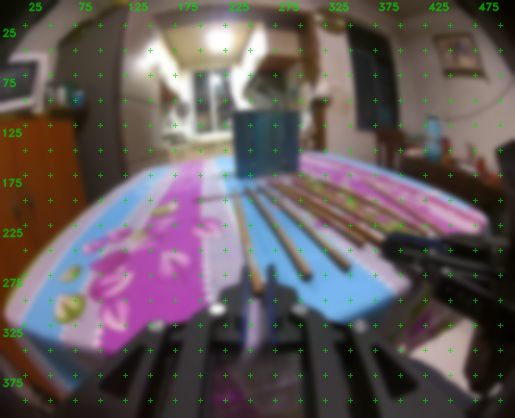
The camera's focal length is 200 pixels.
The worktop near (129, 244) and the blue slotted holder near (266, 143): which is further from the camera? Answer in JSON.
{"value": "blue slotted holder"}
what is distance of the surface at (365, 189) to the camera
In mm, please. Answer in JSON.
{"value_mm": 313}
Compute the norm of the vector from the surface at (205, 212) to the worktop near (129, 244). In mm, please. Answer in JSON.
{"value_mm": 103}
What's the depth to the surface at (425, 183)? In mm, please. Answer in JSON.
{"value_mm": 845}
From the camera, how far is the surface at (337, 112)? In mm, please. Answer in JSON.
{"value_mm": 1471}
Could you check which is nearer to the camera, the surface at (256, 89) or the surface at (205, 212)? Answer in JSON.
{"value": "surface at (205, 212)"}
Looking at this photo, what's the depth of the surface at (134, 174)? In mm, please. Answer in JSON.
{"value_mm": 823}
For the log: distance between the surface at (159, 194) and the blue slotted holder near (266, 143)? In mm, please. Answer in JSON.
{"value_mm": 231}
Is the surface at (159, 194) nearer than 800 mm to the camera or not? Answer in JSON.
{"value": true}
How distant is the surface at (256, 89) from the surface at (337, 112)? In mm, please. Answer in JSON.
{"value_mm": 1483}
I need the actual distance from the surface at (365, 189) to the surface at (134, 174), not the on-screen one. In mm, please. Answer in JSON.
{"value_mm": 955}
